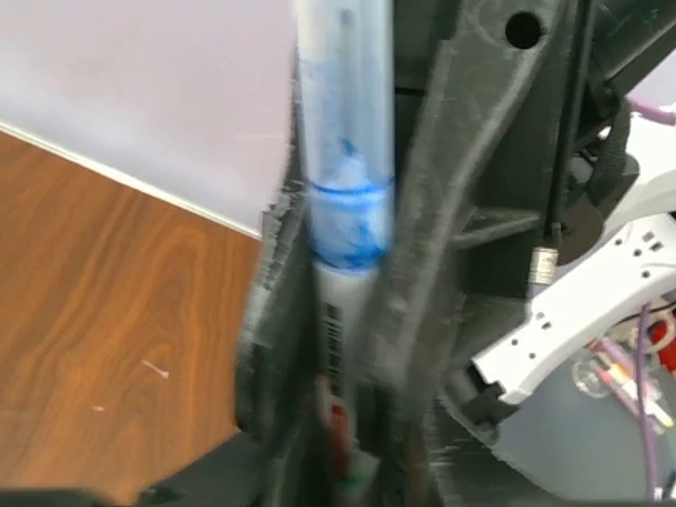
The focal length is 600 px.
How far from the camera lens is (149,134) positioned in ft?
2.385

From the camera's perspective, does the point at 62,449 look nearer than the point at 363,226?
No

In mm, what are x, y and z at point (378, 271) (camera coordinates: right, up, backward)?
(6, -3, -92)

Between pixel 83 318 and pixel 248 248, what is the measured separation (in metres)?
0.216

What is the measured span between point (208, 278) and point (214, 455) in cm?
57.2

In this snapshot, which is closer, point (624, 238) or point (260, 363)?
point (260, 363)

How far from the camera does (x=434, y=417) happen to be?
101mm

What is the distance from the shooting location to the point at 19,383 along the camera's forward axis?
47.6cm

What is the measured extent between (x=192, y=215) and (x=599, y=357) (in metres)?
0.629

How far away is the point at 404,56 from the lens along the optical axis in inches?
5.00

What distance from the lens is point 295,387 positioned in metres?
0.095

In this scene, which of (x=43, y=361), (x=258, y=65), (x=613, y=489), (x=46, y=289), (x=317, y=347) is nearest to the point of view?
(x=317, y=347)

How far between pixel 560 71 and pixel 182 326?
1.681 feet

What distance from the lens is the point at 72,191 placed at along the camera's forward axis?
0.648m

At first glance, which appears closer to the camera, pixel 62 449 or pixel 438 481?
pixel 438 481

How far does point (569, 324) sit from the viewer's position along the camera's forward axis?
18.19 inches

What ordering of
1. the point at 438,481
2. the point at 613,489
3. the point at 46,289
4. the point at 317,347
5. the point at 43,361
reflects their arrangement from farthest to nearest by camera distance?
the point at 613,489 > the point at 46,289 > the point at 43,361 > the point at 317,347 > the point at 438,481

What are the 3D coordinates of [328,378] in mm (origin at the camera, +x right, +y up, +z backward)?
(-2, -22, -104)

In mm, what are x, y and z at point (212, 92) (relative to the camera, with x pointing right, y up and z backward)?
(-137, 178, -690)

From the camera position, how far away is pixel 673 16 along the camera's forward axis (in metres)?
0.203

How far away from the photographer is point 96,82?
693 mm
